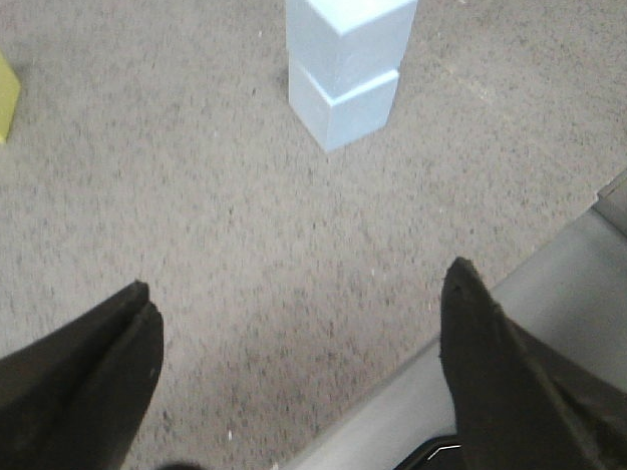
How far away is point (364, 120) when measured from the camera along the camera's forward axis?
1.224 feet

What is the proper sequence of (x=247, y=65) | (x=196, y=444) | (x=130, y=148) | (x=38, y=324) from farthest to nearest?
(x=247, y=65) → (x=130, y=148) → (x=38, y=324) → (x=196, y=444)

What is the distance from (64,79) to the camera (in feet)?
1.328

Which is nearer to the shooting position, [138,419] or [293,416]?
[138,419]

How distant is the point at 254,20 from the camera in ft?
1.461

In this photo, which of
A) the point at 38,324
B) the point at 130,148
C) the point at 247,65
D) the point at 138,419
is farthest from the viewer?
the point at 247,65

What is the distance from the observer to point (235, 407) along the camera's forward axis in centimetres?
30.1

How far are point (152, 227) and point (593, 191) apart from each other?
0.332m

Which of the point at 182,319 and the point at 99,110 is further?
the point at 99,110

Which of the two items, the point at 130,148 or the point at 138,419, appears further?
the point at 130,148

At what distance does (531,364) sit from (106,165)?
0.354 metres

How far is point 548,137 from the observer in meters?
0.402

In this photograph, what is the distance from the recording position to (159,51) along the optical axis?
0.423 meters

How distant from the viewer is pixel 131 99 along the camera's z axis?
39.9 centimetres

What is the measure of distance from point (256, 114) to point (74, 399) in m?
0.345

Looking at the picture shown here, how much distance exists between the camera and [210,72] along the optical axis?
0.416 m

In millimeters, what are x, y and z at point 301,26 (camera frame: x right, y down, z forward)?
(-8, -134, 312)

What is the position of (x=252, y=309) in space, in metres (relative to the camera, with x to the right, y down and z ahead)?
(-0.040, 0.049, 0.327)

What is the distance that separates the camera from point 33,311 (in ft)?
1.048

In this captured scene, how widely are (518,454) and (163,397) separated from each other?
26.1cm

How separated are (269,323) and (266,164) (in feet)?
0.406

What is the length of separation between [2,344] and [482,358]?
314 millimetres

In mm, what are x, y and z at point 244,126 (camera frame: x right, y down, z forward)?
(-56, -87, 392)
